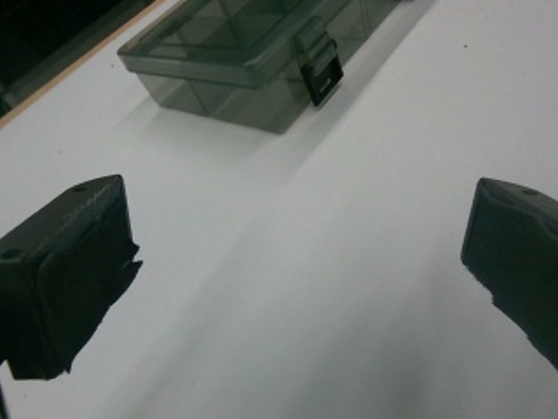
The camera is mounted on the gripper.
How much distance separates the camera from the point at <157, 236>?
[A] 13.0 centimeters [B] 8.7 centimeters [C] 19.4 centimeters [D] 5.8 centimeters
C
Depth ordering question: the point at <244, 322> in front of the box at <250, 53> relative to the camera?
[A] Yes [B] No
A
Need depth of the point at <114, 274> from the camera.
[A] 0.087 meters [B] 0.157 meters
A
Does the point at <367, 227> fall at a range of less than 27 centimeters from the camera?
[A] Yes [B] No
A
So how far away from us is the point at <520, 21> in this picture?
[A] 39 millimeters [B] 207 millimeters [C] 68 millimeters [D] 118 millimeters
B
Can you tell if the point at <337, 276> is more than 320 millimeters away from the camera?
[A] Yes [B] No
B
